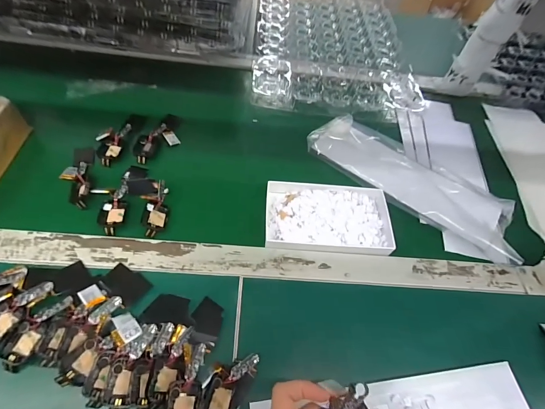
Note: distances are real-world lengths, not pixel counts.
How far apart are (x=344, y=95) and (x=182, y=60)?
347mm

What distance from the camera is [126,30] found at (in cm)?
57.7

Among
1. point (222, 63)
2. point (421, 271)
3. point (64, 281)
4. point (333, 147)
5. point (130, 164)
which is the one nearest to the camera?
point (64, 281)

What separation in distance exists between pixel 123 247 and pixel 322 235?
0.261m

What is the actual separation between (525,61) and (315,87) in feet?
1.950

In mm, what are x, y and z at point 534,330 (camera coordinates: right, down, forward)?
(327, 157, 372)

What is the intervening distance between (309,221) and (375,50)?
49.9cm

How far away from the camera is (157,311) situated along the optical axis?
33.7 centimetres

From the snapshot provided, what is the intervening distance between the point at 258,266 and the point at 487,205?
1.178ft

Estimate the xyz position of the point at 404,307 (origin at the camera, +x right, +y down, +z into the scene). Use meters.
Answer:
(0.210, 0.163, 0.473)

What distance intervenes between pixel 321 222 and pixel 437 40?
80.4 centimetres

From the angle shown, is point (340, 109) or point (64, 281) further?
point (340, 109)

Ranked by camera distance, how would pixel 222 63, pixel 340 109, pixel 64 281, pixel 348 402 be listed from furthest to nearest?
pixel 222 63
pixel 340 109
pixel 64 281
pixel 348 402

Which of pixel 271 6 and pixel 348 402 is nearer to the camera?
pixel 348 402

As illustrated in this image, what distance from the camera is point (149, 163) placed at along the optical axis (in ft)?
1.498

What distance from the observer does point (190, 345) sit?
12.24 inches

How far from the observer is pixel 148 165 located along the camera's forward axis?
0.455 meters

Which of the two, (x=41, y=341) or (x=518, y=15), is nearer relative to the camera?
(x=41, y=341)

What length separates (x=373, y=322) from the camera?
509 millimetres

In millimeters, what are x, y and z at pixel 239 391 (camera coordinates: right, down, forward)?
(-34, 192, 307)

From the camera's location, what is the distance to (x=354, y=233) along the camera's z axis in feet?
1.363

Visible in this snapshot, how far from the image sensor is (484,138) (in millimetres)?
588

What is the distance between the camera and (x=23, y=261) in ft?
1.149
